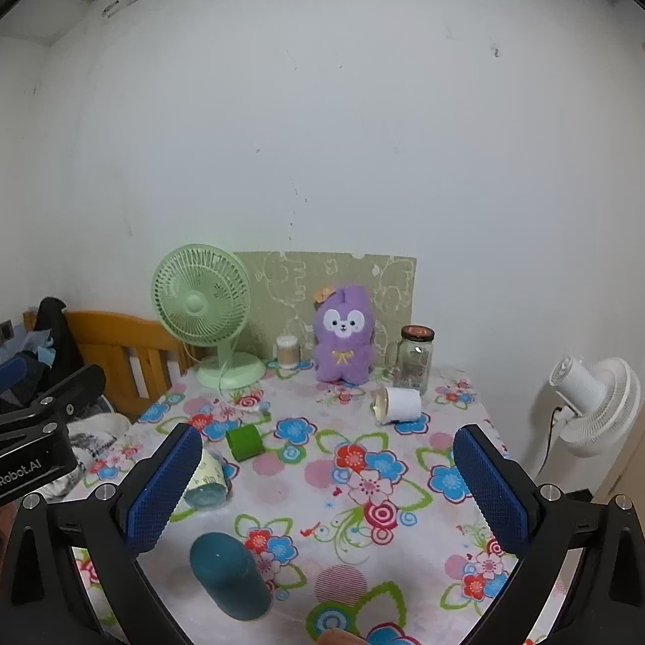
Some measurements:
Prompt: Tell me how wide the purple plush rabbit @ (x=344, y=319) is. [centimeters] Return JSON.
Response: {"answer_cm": 12.8}

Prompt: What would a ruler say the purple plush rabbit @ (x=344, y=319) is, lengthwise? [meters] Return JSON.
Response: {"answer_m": 0.213}

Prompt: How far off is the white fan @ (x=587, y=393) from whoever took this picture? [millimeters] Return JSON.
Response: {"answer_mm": 551}

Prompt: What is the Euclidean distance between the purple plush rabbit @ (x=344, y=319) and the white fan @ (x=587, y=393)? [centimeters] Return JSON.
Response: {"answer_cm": 65.2}

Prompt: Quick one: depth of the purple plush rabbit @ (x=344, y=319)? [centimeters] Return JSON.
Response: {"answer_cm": 67.8}

